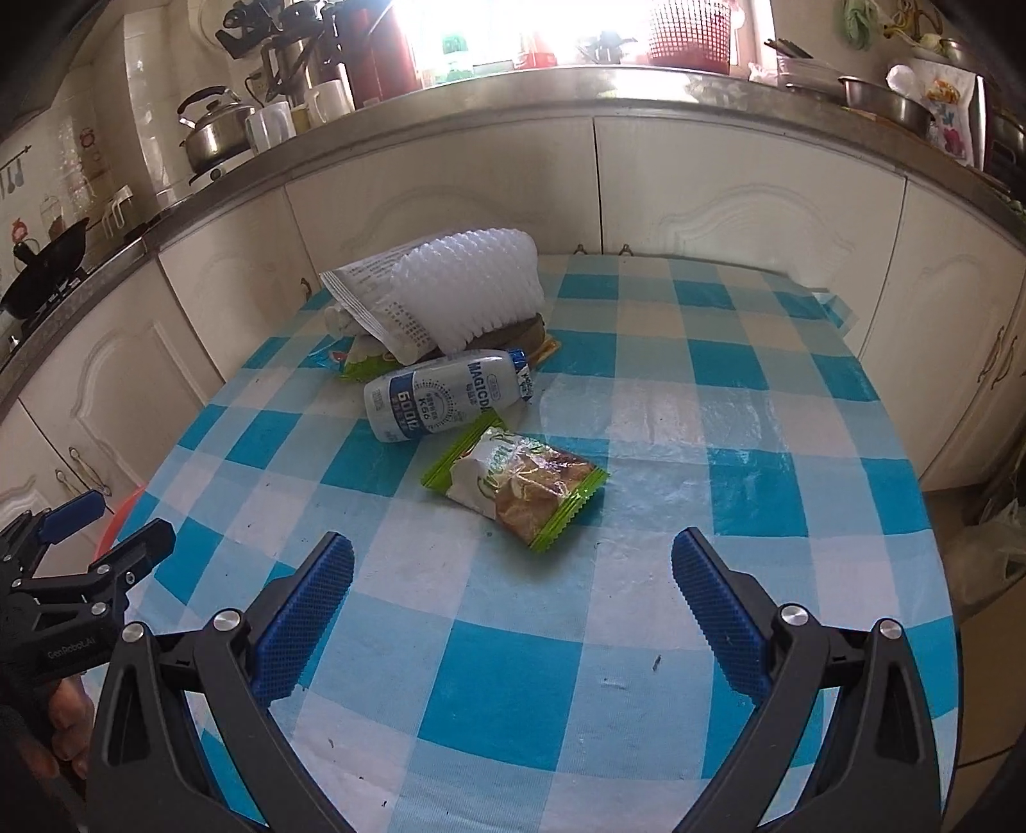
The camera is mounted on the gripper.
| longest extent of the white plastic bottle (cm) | 9.6 |
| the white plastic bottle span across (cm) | 4.0 |
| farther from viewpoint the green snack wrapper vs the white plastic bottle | white plastic bottle |
